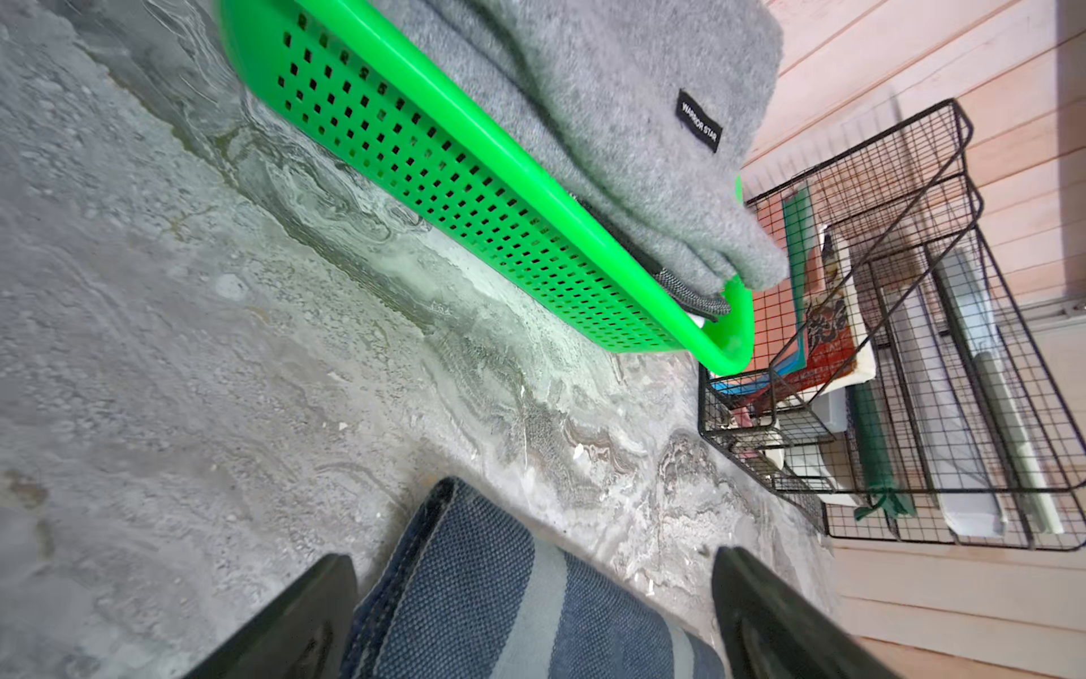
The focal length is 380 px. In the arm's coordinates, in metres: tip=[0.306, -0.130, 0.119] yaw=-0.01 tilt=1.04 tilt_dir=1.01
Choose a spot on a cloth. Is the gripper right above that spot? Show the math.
Cloth: pixel (484, 602)
Where the gripper would land: (376, 533)
Offset right in the image ≈ 0.043 m
Offset up in the image ≈ -0.027 m
Image right, in the arm's axes = (cos(yaw), sin(yaw)) = (cos(-0.01), sin(-0.01)) = (1.000, -0.010)
Image up, in the arm's axes = (-sin(yaw), cos(yaw)) = (0.010, 1.000)
Move = offset right × image right + offset up × image up = 0.043 × (1.000, -0.010) + (-0.027) × (0.010, 1.000) = (0.043, -0.027) m
New position = tip + move = (0.306, -0.130) + (0.043, -0.027) = (0.349, -0.157) m
Distance to move = √(0.043² + (-0.027)²) = 0.051 m
Lined up (within 0.02 m)? 0.051 ≥ 0.02, so no
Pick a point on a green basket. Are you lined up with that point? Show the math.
Green basket: pixel (352, 83)
Where the gripper would land: (376, 533)
Offset right in the image ≈ -0.054 m
Offset up in the image ≈ 0.153 m
Image right, in the arm's axes = (cos(yaw), sin(yaw)) = (cos(-0.01), sin(-0.01)) = (1.000, -0.010)
Image up, in the arm's axes = (-sin(yaw), cos(yaw)) = (0.010, 1.000)
Move = offset right × image right + offset up × image up = -0.054 × (1.000, -0.010) + 0.153 × (0.010, 1.000) = (-0.052, 0.154) m
New position = tip + move = (0.306, -0.130) + (-0.052, 0.154) = (0.254, 0.024) m
Distance to move = √((-0.052)² + 0.154²) = 0.163 m
Lined up (within 0.02 m)? 0.163 ≥ 0.02, so no
